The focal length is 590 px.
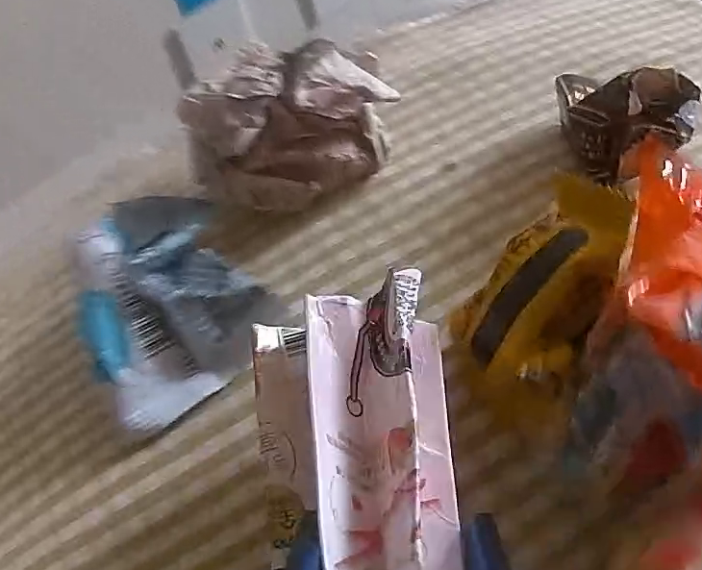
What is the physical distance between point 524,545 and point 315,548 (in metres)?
0.07

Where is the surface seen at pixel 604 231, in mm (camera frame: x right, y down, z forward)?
(66, -16, 145)

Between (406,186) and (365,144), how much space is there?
0.078 feet

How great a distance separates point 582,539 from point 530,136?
0.17 meters

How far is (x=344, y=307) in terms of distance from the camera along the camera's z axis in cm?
14.0

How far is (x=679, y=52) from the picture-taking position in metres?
0.27

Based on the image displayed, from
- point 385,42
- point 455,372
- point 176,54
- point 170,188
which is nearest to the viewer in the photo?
point 455,372

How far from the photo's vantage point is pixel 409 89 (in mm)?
276

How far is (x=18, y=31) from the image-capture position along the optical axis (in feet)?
1.43

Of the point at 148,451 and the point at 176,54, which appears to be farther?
the point at 176,54

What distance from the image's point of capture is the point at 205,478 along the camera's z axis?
0.18 metres

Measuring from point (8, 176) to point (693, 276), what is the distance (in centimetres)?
56.2

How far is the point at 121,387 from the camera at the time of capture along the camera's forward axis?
0.18 m

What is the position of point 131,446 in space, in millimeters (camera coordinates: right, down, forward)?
(-77, 53, 189)

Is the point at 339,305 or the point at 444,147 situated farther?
the point at 444,147

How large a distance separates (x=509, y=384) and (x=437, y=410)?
0.04 meters

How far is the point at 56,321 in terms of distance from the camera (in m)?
0.24

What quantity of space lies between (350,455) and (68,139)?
53.0 cm

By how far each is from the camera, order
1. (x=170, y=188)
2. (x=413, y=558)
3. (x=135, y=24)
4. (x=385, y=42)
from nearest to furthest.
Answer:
(x=413, y=558)
(x=170, y=188)
(x=385, y=42)
(x=135, y=24)

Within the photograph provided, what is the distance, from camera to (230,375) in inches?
7.67

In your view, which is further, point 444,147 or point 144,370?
point 444,147

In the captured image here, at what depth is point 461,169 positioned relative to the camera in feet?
0.77

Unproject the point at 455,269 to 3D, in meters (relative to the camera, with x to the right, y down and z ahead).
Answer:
(0.036, -0.006, 0.204)
